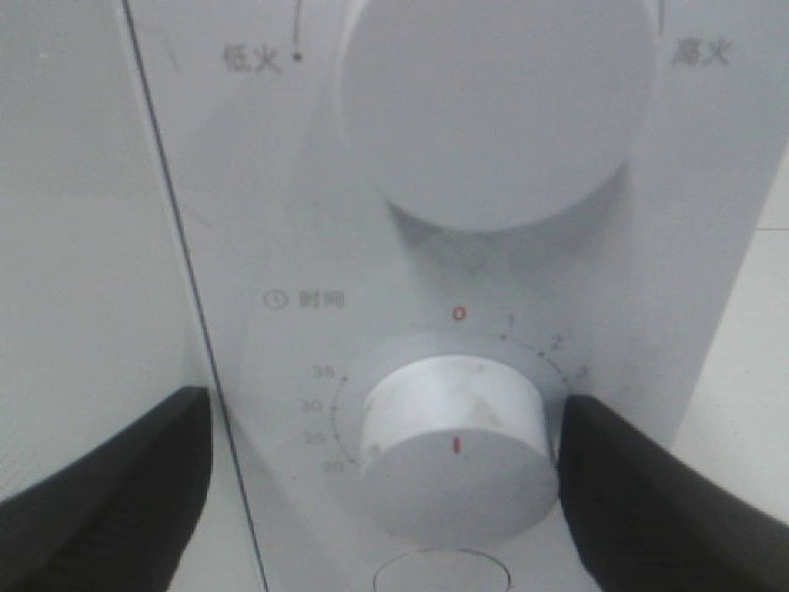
80 mm of clearance, enough for the small round white timer dial at <459, 474>? True or false?
true
For this image, determine the depth of the small round white timer dial at <459, 474>. Answer in mm. No need to be exact.
109 mm
